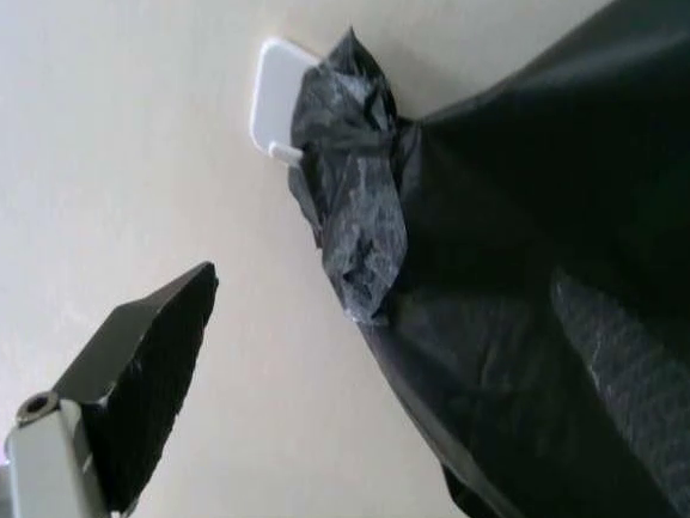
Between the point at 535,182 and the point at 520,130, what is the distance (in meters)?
0.016

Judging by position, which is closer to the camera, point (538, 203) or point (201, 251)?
point (538, 203)

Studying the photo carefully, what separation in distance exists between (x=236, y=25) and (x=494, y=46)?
134 mm

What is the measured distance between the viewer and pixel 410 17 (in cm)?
18.3

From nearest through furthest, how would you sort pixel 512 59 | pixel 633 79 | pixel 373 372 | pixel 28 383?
pixel 633 79
pixel 512 59
pixel 373 372
pixel 28 383

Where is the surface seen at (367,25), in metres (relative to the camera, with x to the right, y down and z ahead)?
(0.011, -0.086, 0.191)

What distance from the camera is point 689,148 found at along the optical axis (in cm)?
13.9

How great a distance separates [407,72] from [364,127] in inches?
1.57

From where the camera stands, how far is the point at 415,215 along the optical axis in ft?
0.501

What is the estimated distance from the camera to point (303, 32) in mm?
202

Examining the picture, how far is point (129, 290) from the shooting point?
1.107 feet

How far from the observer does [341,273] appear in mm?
165

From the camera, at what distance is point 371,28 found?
191 mm

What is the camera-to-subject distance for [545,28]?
16.8 cm

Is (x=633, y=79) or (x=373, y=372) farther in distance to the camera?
(x=373, y=372)

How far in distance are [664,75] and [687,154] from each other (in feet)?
0.077

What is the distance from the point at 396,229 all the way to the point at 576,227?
7.0 centimetres

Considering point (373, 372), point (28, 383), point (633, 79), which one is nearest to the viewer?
point (633, 79)

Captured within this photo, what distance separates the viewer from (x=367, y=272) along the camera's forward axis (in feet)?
0.521

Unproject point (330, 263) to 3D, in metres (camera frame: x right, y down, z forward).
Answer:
(-0.007, 0.002, 0.172)

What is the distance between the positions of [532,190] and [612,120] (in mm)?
32

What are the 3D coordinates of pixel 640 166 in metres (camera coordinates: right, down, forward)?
(0.109, -0.025, 0.144)

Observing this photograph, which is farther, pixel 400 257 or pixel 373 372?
pixel 373 372
